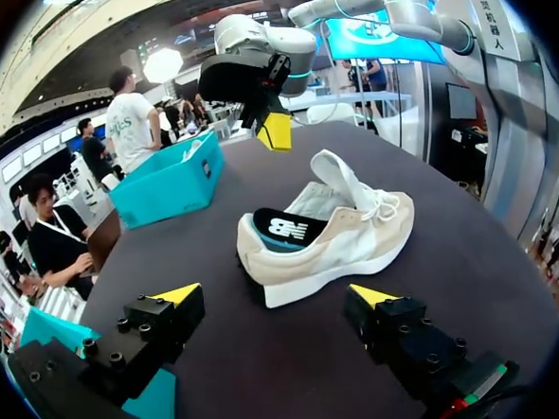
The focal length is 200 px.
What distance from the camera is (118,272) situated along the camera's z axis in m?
0.35

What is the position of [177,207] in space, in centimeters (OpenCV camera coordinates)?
(-27.4, -0.6, 49.3)

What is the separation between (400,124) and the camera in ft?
5.18

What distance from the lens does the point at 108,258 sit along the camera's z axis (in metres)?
0.41

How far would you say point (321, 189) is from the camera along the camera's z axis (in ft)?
0.86

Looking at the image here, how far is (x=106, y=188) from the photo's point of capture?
1.65 metres

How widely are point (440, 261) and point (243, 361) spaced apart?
1.031 ft

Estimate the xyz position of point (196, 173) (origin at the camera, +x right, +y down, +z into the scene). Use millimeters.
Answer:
(-208, -91, 470)

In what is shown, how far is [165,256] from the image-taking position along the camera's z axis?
0.38 m

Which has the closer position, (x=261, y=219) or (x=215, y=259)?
(x=261, y=219)

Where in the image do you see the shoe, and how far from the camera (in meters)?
(327, 230), 0.205 meters

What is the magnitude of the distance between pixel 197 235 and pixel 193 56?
6.63 meters

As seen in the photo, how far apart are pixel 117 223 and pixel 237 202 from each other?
0.81 metres

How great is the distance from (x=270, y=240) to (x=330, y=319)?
0.13 m

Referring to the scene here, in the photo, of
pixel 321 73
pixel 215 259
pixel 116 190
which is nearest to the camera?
pixel 215 259

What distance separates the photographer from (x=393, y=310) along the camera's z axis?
6.2 cm

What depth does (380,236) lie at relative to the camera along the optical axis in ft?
0.77

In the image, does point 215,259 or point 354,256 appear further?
point 215,259
